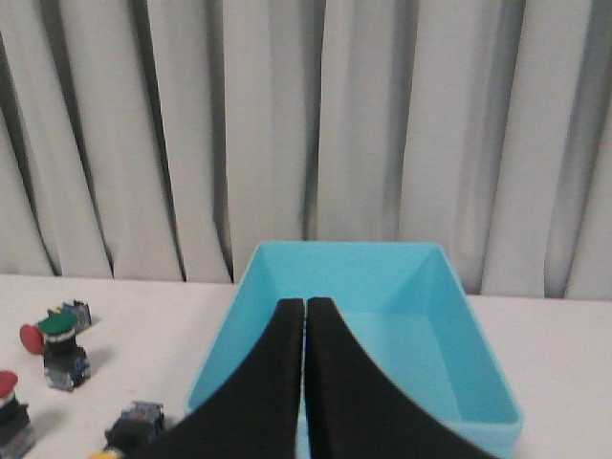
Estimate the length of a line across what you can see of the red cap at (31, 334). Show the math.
True size: about 3.4 cm
Edge pixels: (31, 325), (31, 353)
Size in the image = 353 - 325 = 28 px
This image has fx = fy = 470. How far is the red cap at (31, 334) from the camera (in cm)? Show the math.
Distance from the camera = focal length * true size / size in the image = 470 * 3.4 / 28 = 57.1 cm
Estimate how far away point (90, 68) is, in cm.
60.2
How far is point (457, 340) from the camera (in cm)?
49.0
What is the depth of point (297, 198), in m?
0.655
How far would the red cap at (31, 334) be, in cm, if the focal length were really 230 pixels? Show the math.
Distance from the camera = focal length * true size / size in the image = 230 * 3.4 / 28 = 27.9 cm
